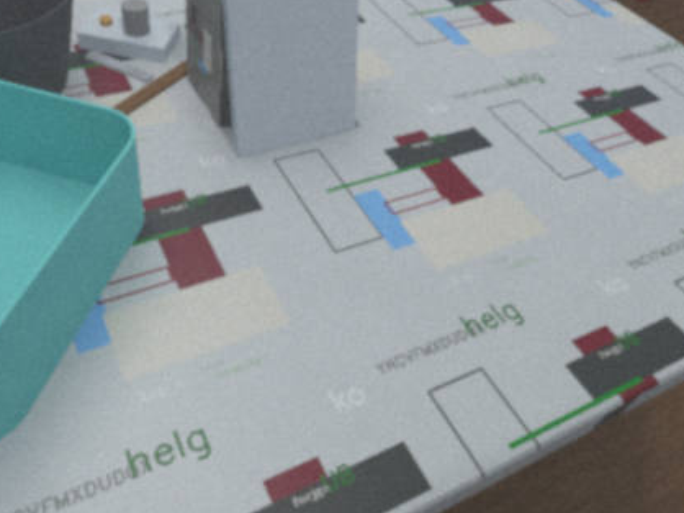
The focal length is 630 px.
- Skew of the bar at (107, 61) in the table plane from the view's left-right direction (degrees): 24
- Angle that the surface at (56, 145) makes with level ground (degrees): 90
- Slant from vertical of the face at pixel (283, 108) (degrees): 15
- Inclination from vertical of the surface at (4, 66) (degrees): 11
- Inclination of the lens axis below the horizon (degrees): 49
